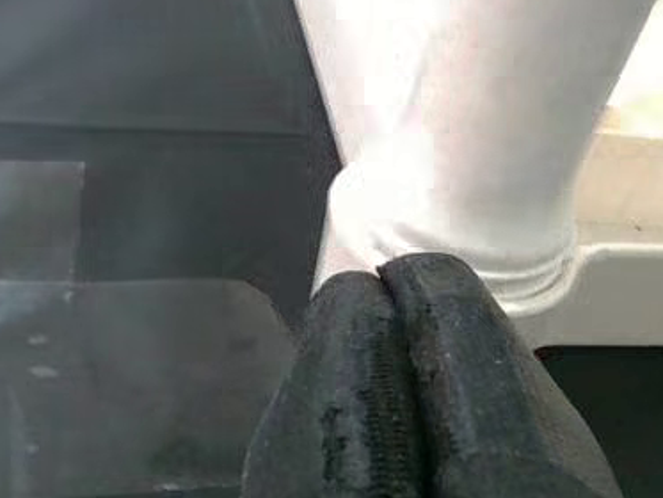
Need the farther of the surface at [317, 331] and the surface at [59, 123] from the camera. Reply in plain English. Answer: Seen from the camera, of the surface at [317, 331] and the surface at [59, 123] the further one is the surface at [59, 123].
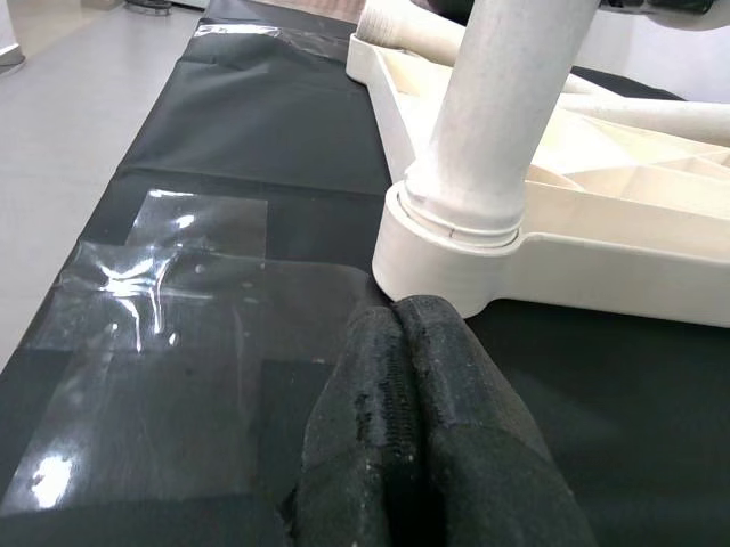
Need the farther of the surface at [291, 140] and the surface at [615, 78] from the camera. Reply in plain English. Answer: Seen from the camera, of the surface at [291, 140] and the surface at [615, 78] the further one is the surface at [615, 78].
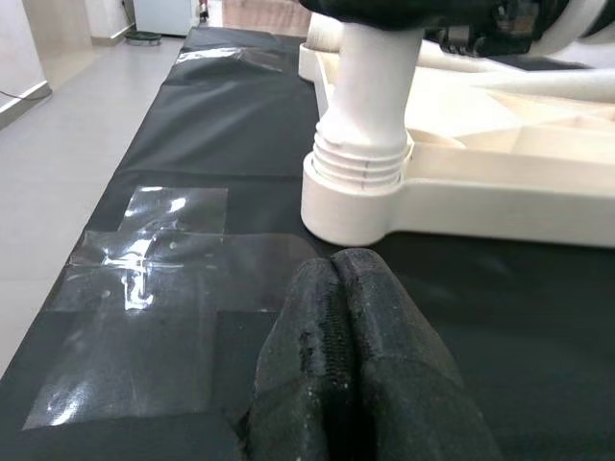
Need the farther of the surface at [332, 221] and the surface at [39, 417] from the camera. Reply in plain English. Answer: Seen from the camera, of the surface at [332, 221] and the surface at [39, 417] the further one is the surface at [332, 221].
